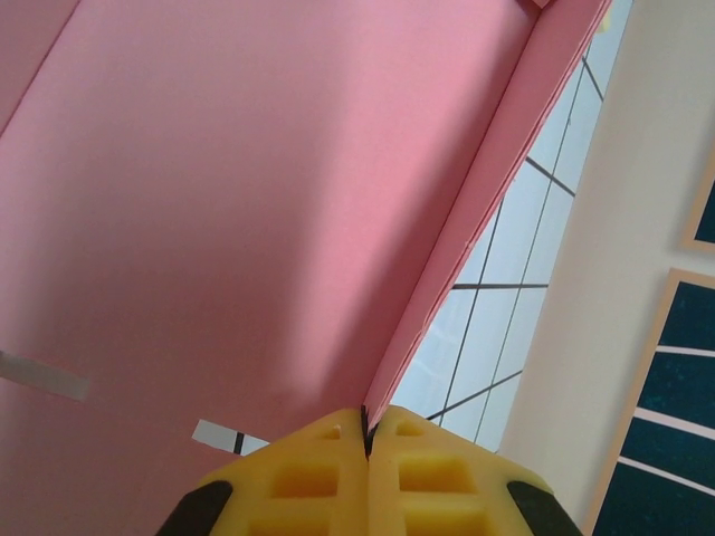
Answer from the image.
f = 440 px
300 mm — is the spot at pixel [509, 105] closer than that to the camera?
yes
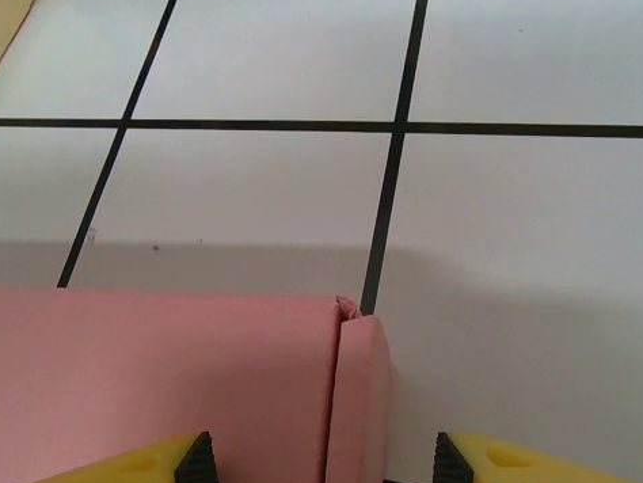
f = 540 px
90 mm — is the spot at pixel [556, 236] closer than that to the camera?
no
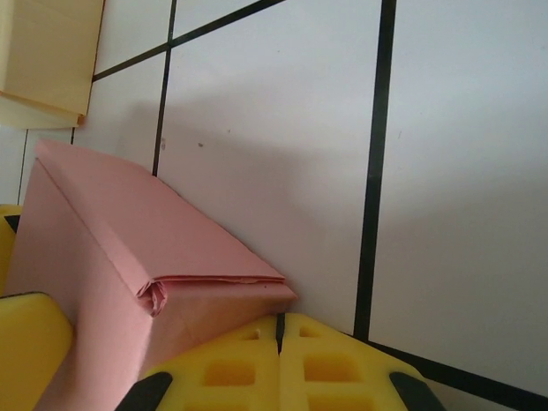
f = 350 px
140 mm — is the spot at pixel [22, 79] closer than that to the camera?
no
